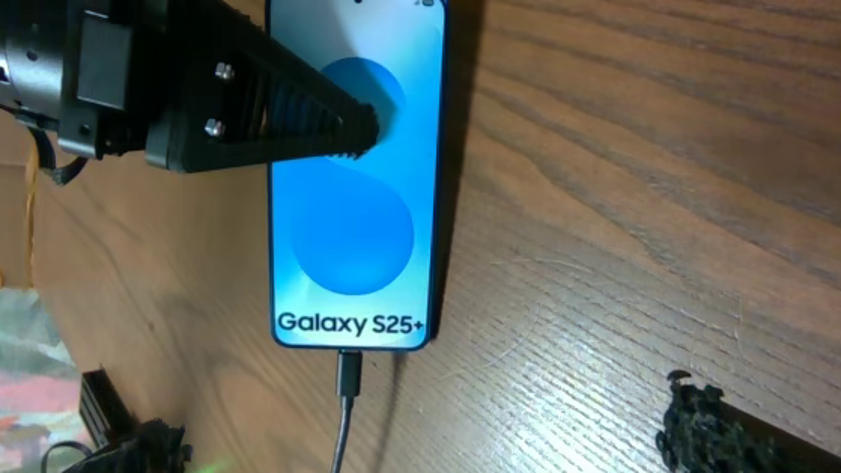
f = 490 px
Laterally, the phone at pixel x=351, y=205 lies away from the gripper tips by 2.3 cm left.
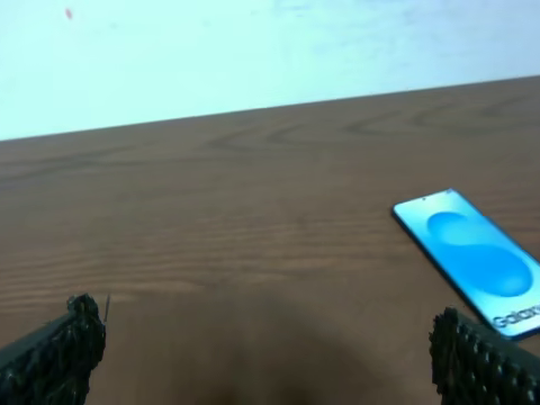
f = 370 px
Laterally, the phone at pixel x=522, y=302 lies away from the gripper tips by 18.8 cm right.
